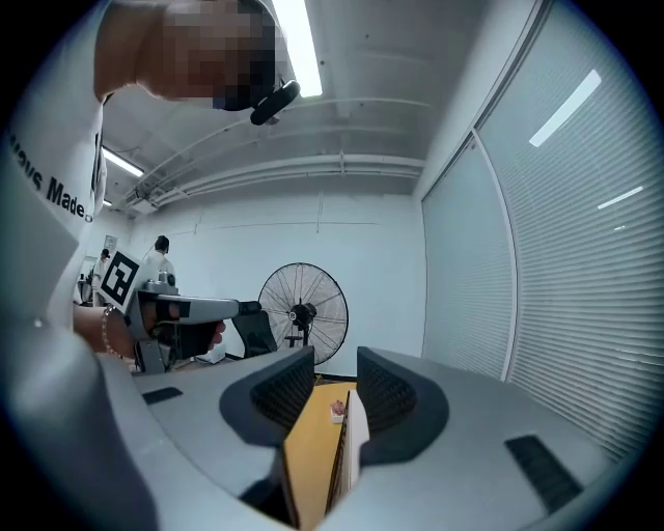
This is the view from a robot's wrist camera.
Give the pixel coordinates of a standing fan.
=> <301, 311>
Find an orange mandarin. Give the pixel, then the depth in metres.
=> Orange mandarin not visible.
